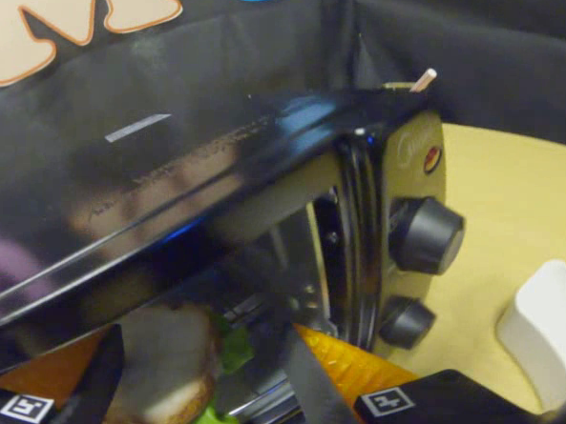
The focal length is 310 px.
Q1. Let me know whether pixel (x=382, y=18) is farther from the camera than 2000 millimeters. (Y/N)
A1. N.

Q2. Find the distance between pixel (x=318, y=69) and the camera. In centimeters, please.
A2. Its depth is about 64.8 centimeters.

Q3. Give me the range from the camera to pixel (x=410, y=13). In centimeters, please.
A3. It's 67.7 centimeters away.

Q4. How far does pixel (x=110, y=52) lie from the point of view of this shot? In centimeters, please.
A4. 37.6 centimeters or so.

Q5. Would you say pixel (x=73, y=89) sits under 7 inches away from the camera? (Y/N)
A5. N.

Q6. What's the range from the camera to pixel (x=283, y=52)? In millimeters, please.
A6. I'd say 575 millimeters.

